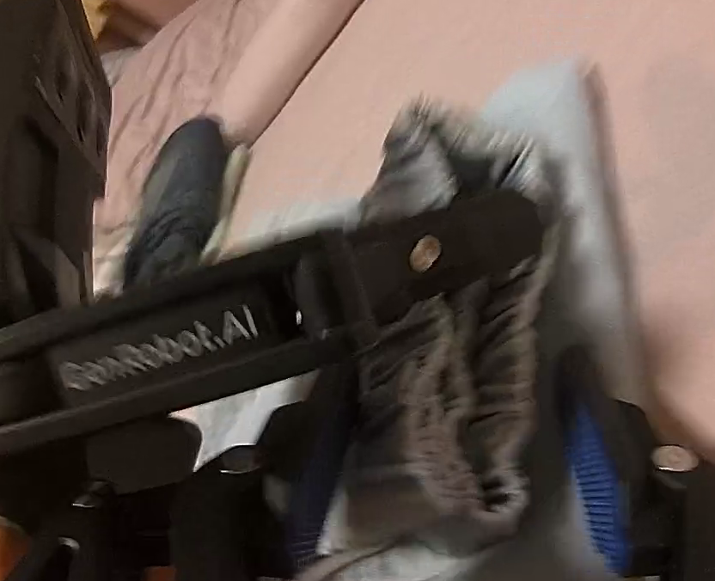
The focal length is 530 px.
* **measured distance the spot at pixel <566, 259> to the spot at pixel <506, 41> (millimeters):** 139
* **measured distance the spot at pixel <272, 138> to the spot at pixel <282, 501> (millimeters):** 589
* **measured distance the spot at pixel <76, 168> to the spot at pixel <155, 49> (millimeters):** 1239
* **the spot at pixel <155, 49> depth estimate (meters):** 1.160
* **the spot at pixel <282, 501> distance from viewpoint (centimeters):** 8.1
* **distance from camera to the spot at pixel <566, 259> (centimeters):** 13.4
